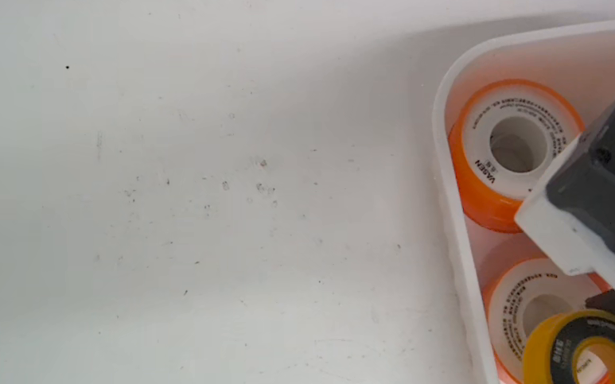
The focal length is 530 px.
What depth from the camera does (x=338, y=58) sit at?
362mm

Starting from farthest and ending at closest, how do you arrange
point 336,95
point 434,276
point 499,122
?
point 336,95 → point 434,276 → point 499,122

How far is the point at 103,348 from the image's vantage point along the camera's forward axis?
1.040 feet

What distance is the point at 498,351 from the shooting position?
283 millimetres

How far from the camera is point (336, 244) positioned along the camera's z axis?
0.33m

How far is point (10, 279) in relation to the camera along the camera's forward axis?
33.0 centimetres

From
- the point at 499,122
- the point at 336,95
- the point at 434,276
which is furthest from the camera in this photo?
the point at 336,95

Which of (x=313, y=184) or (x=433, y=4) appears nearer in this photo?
(x=313, y=184)

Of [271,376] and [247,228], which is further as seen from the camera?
[247,228]

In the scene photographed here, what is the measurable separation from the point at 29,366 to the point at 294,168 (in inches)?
7.52

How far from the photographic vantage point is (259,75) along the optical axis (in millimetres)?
361

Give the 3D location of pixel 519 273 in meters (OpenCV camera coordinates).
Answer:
(0.118, 0.042, 0.294)

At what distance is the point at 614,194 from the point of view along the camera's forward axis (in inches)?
5.87

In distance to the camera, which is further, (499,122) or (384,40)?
(384,40)

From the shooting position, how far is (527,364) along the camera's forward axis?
25.9 centimetres

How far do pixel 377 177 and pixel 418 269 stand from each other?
59 millimetres

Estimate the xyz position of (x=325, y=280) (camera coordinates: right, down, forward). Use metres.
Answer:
(0.011, 0.049, 0.323)

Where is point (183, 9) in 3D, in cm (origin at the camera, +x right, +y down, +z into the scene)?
(-8.7, -12.1, 37.7)

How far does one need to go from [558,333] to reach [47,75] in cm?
34.5

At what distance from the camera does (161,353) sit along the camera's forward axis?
31.5 cm

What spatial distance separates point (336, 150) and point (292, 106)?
0.04 metres

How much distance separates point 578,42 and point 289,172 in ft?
0.60

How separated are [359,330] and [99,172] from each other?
189 mm
